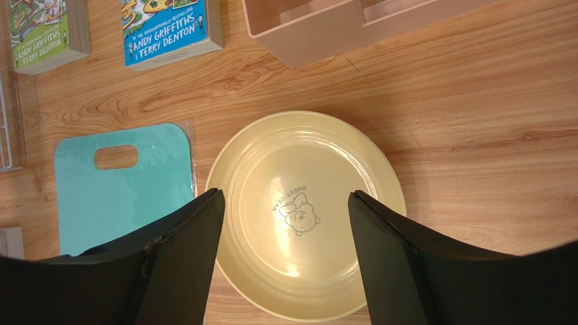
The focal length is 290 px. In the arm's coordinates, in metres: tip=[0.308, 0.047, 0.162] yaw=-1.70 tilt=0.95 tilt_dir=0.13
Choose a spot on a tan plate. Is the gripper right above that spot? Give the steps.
Tan plate: at (300, 158)
Where the gripper would land: (335, 182)
Offset right in the picture ≈ -0.034 m
Offset up in the picture ≈ 0.024 m
Picture right, in the arm's axes = (cos(yaw), sin(yaw)) = (cos(-1.70), sin(-1.70)) = (-0.129, -0.992)
Picture up, in the arm's axes = (-sin(yaw), cos(yaw)) = (0.992, -0.129)
Move = offset right · picture right + offset up · picture up = -0.034 · (-0.129, -0.992) + 0.024 · (0.992, -0.129) = (0.028, 0.031) m
New position = tip + move = (0.308, 0.047) + (0.028, 0.031) = (0.336, 0.078) m
Distance to move = √(0.028² + 0.031²) = 0.042 m
Lined up (within 0.02 m)? 0.042 ≥ 0.02, so no
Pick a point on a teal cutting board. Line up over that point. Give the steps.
Teal cutting board: at (113, 200)
Where the gripper would land: (335, 182)
Offset right in the picture ≈ -0.307 m
Offset up in the picture ≈ -0.028 m
Picture right, in the arm's axes = (cos(yaw), sin(yaw)) = (cos(-1.70), sin(-1.70)) = (-0.129, -0.992)
Picture up, in the arm's axes = (-sin(yaw), cos(yaw)) = (0.992, -0.129)
Move = offset right · picture right + offset up · picture up = -0.307 · (-0.129, -0.992) + (-0.028) · (0.992, -0.129) = (0.012, 0.308) m
New position = tip + move = (0.308, 0.047) + (0.012, 0.308) = (0.320, 0.355) m
Distance to move = √(0.012² + 0.308²) = 0.308 m
Lined up before moving (within 0.02 m)? 0.308 ≥ 0.02, so no
